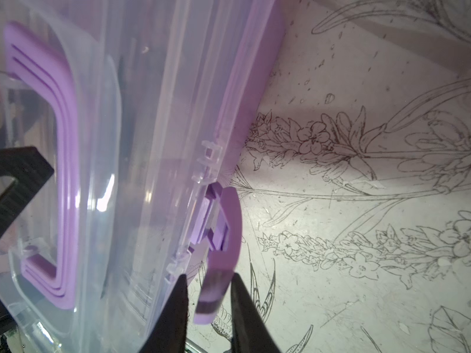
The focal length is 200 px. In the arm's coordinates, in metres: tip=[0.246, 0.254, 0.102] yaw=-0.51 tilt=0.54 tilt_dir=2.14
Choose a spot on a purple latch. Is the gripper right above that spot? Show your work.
Purple latch: at (223, 239)
Going straight down, the gripper lands at: (209, 286)
Offset right in the image ≈ 0.002 m
Offset up in the image ≈ 0.018 m
Image right, in the arm's axes = (cos(yaw), sin(yaw)) = (cos(-0.51), sin(-0.51)) = (0.873, -0.488)
Image up, in the arm's axes = (-sin(yaw), cos(yaw)) = (0.488, 0.873)
Move = offset right * image right + offset up * image up = 0.002 * (0.873, -0.488) + 0.018 * (0.488, 0.873) = (0.011, 0.015) m
Target = tip + move = (0.246, 0.254) + (0.011, 0.015) = (0.257, 0.269) m
Length of the move = sqrt(0.011^2 + 0.015^2) = 0.019 m
Lined up (within 0.02 m)? 0.019 < 0.02, so yes
